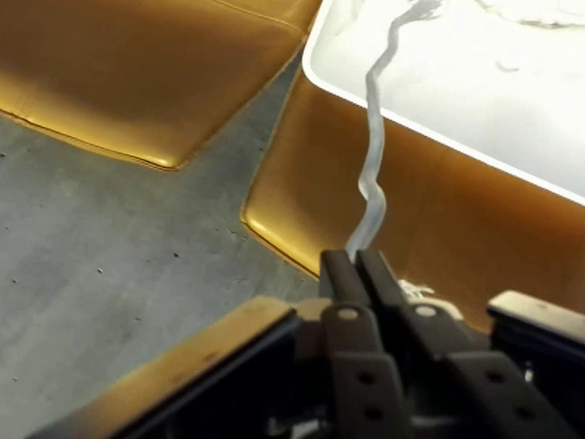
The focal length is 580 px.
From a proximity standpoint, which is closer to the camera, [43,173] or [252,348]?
[252,348]

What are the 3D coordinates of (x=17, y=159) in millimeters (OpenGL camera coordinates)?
(-328, 71, -680)

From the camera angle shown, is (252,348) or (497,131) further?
(497,131)

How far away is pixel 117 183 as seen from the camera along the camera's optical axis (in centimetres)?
70.8

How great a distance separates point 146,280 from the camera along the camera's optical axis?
621 mm

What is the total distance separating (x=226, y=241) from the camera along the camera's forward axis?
704 millimetres

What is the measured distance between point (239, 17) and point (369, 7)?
0.152 metres

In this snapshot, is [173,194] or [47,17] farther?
[173,194]

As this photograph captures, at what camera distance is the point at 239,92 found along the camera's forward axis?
2.024 ft

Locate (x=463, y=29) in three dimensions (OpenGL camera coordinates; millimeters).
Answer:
(183, 204, -647)

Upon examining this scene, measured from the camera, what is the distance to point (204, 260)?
66.9 centimetres

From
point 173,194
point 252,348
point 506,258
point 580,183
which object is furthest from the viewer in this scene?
point 173,194

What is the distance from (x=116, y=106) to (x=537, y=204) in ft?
1.567

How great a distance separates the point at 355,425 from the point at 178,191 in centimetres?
67.4

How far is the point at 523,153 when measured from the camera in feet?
1.867

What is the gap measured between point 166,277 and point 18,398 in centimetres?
19.9

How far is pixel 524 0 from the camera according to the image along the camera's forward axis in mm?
615

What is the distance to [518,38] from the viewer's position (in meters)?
0.636

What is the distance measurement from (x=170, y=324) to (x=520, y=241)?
0.388 meters

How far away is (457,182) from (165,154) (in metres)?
0.335

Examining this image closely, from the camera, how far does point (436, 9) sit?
64.5 cm

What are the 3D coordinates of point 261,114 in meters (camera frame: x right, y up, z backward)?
(-0.050, 0.166, -0.923)

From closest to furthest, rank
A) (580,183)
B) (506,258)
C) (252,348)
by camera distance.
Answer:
(252,348) < (580,183) < (506,258)
